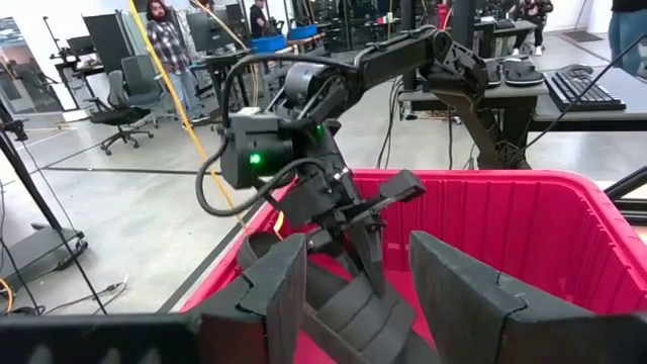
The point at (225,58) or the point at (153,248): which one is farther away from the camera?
The point at (225,58) is the more distant one.
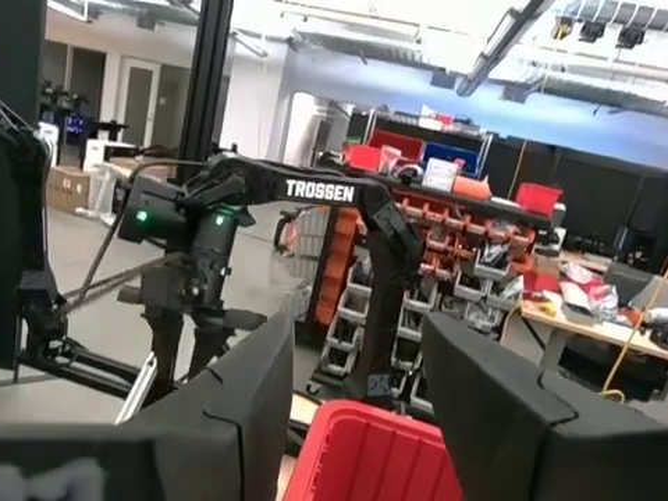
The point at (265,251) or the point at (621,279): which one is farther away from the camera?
The point at (265,251) is the more distant one.
